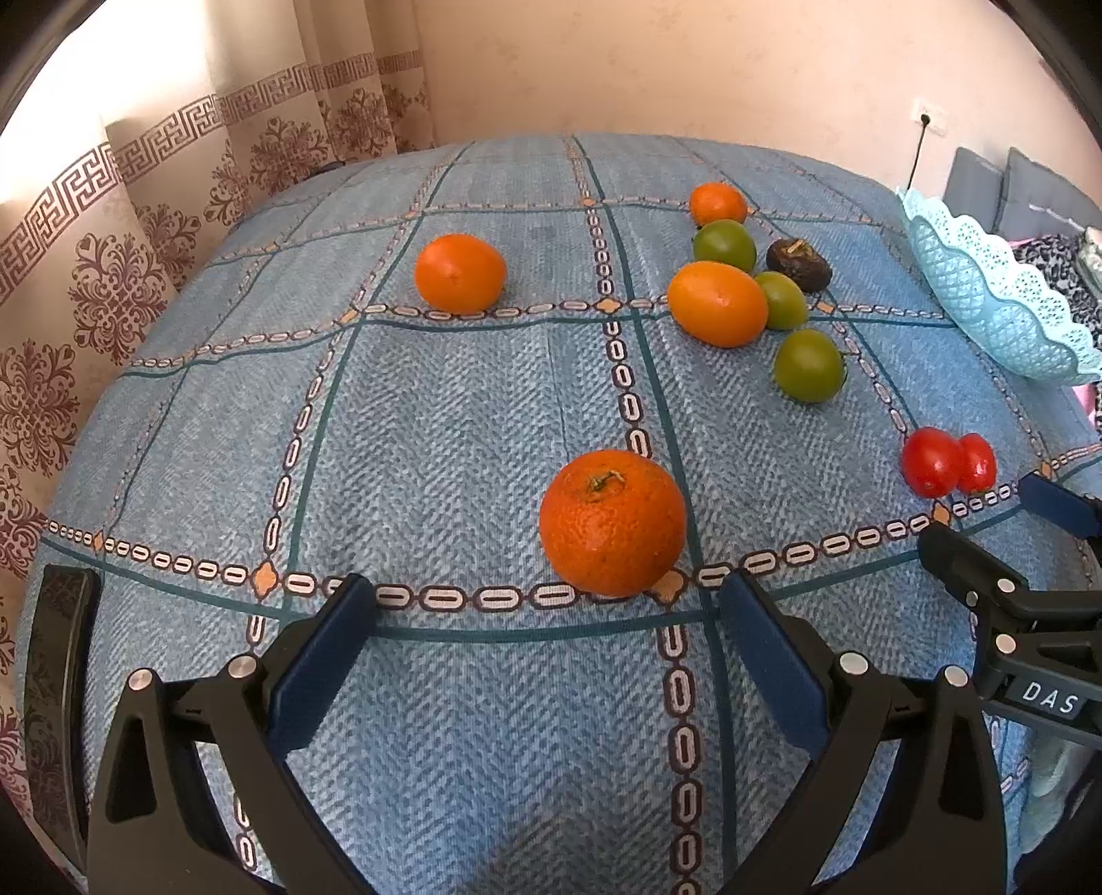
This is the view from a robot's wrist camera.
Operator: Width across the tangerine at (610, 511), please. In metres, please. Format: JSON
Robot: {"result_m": 0.036}
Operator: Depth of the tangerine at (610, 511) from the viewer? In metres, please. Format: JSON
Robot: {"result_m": 0.095}
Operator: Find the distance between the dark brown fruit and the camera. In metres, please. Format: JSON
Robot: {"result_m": 0.185}
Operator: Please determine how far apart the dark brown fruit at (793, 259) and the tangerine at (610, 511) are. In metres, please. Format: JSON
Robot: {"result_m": 0.193}
